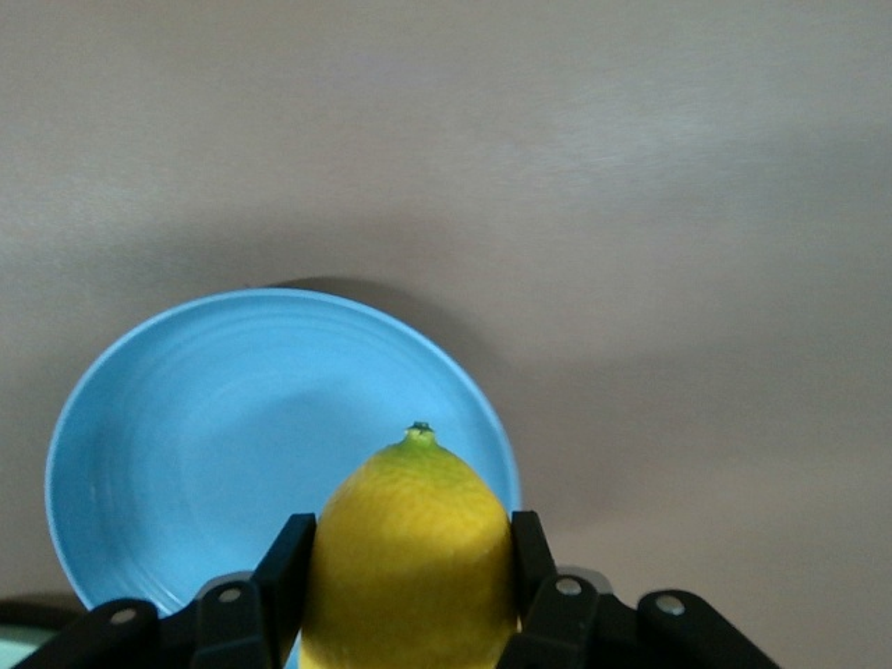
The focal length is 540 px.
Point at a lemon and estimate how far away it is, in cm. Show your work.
Pixel: (410, 563)
Endpoints: (314, 545), (510, 545)
Span in pixels = 510 - 314 = 196 px
Actual span ≈ 5.0 cm
Depth = focal length · actual span / span in pixels = 540 · 5.0 / 196 = 13.8 cm
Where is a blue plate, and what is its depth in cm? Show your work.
Pixel: (220, 421)
Endpoints: (46, 498), (463, 371)
Span in pixels = √((463 - 46)² + (498 - 371)²) = 436 px
Actual span ≈ 17.8 cm
Depth = focal length · actual span / span in pixels = 540 · 17.8 / 436 = 22.0 cm
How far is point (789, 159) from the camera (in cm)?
22.9
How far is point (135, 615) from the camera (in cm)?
10.4
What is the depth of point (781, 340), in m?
0.25
